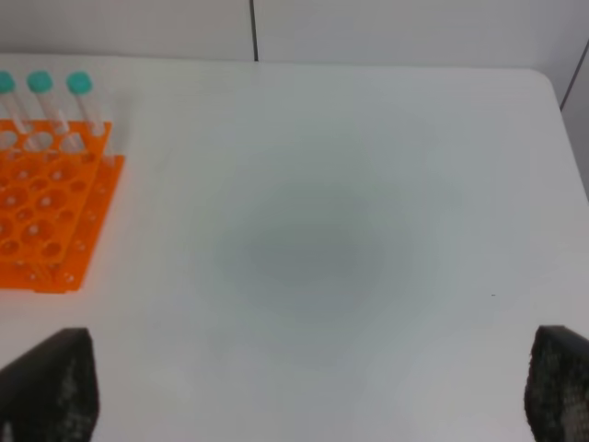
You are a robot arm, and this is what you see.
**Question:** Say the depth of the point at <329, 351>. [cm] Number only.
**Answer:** 47.0

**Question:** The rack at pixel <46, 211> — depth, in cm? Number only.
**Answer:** 49.5

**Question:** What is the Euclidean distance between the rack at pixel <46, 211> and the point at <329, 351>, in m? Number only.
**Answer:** 0.274

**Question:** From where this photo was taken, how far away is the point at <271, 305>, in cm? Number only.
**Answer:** 49.7

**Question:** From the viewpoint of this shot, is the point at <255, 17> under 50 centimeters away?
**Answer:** no

